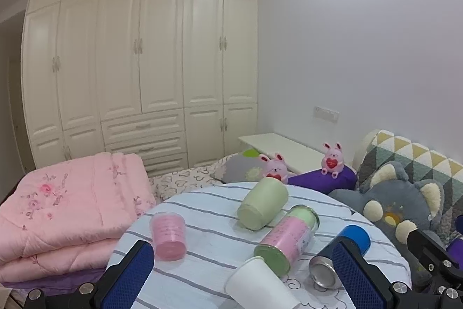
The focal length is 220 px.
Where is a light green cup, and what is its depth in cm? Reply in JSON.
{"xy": [264, 201], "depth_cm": 42.0}
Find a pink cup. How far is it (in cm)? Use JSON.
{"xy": [167, 226], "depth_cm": 34.4}
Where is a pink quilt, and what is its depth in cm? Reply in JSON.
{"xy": [64, 218], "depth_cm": 63.2}
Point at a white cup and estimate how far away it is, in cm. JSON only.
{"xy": [253, 285], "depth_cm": 24.1}
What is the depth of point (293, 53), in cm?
153.4
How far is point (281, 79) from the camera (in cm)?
176.3
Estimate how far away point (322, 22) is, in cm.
117.4
